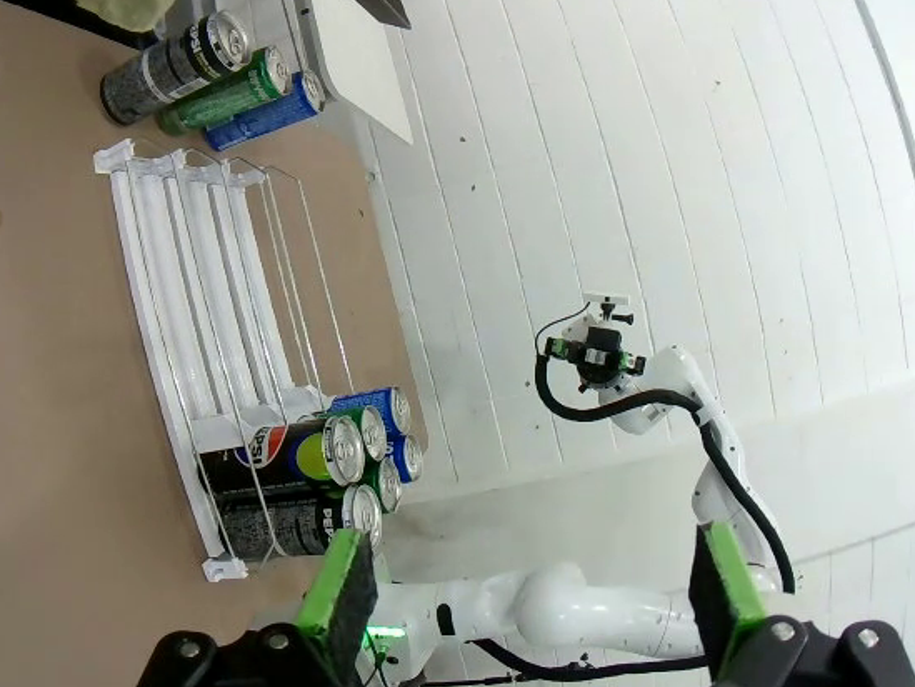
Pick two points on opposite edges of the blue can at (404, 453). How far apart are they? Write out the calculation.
Actual size: about 4.7 cm
Edges: (404, 437), (404, 482)
Size in pixels = 482 - 437 = 45 px
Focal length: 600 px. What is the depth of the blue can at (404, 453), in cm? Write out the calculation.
Distance from the camera = focal length * actual size / size in pixels = 600 * 4.7 / 45 = 62.7 cm
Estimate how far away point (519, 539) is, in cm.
206.1
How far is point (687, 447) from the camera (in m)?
1.939
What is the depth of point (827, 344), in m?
1.808
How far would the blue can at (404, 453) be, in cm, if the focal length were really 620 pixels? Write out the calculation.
Distance from the camera = focal length * actual size / size in pixels = 620 * 4.7 / 45 = 64.8 cm
